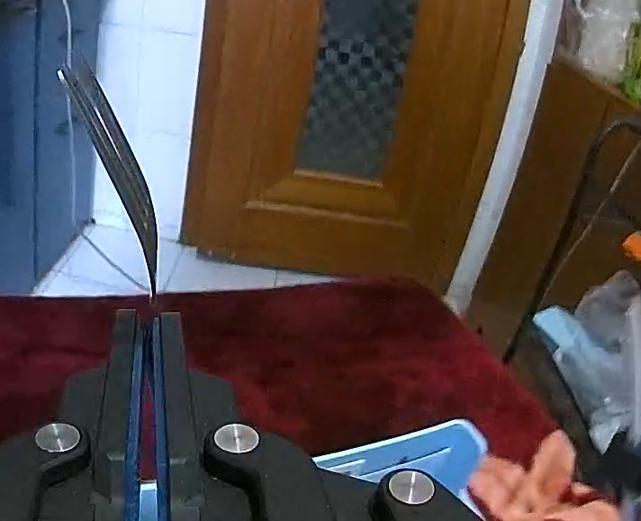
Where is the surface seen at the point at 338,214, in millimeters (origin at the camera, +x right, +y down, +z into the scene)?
(50, -126, 1575)

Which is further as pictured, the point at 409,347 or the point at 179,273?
the point at 179,273

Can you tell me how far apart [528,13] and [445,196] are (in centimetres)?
56.6

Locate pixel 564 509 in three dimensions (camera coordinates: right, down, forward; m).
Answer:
(0.210, 0.200, 0.389)

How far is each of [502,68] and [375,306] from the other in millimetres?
1107

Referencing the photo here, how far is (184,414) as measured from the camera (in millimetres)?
89

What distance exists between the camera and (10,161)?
100.4 cm

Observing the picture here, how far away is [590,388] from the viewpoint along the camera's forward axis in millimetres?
583

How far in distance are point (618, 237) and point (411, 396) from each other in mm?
520

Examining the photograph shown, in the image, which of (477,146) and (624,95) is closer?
(624,95)

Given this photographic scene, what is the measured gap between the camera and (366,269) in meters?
1.677

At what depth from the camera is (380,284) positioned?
602 millimetres

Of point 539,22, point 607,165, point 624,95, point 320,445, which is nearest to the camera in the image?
point 320,445

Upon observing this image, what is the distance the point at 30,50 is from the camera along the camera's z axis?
0.965 m

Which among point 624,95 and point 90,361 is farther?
point 624,95

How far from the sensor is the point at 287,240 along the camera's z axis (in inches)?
62.96

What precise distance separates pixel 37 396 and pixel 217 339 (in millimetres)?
161

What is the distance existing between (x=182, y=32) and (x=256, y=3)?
24.7 cm

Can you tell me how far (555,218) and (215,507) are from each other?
127.7 centimetres

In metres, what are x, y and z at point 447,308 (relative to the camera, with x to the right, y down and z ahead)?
(0.139, 0.053, 0.592)

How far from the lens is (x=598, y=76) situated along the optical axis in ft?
3.646

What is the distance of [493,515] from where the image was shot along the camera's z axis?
383 millimetres

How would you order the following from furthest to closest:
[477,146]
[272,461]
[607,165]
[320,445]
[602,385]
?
[477,146]
[607,165]
[602,385]
[320,445]
[272,461]
